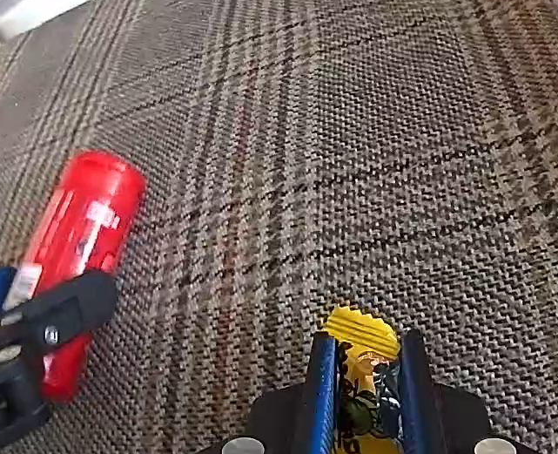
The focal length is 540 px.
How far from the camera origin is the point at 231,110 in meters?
0.238

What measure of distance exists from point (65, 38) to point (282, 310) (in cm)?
31.9

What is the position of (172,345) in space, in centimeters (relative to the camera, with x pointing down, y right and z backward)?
(4.0, -3.7, -17.8)

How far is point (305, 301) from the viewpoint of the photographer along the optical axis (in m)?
0.167

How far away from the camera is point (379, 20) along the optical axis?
0.775ft

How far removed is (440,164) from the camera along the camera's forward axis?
0.176 m

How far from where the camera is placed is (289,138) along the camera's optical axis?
0.212 metres

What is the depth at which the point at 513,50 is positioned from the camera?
0.193 meters

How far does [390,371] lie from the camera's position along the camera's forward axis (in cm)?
11.2

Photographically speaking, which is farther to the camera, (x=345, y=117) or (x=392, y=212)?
(x=345, y=117)

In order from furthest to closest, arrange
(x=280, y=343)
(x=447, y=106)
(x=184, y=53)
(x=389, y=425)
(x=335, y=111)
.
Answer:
1. (x=184, y=53)
2. (x=335, y=111)
3. (x=447, y=106)
4. (x=280, y=343)
5. (x=389, y=425)

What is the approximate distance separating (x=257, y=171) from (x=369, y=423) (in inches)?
4.73

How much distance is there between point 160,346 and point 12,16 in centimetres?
123.6

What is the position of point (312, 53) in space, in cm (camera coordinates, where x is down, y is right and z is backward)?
(-8.0, 1.4, -24.1)

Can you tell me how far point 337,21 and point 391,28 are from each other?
0.102 feet

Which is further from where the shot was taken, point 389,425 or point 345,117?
point 345,117

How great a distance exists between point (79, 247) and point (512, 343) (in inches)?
5.54

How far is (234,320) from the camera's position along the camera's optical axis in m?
0.174

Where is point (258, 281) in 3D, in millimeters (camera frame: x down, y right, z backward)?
(18, -7, -179)

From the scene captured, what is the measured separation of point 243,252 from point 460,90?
10.1cm

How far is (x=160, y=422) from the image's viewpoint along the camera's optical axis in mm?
163

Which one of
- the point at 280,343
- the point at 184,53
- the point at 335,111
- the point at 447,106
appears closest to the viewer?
the point at 280,343

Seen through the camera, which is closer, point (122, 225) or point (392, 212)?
point (392, 212)
